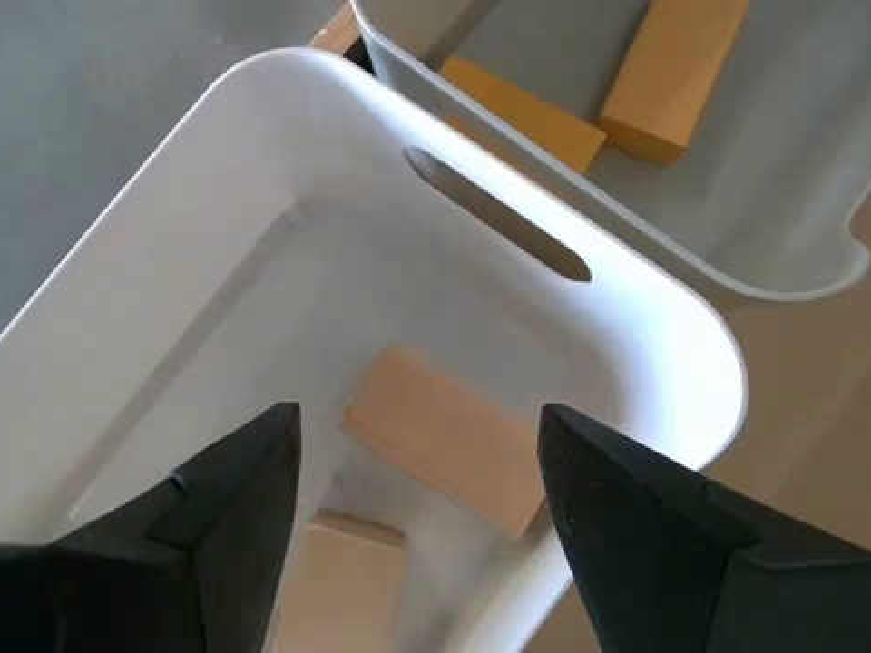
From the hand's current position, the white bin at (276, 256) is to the left.
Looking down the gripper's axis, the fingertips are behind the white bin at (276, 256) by 113 millimeters.
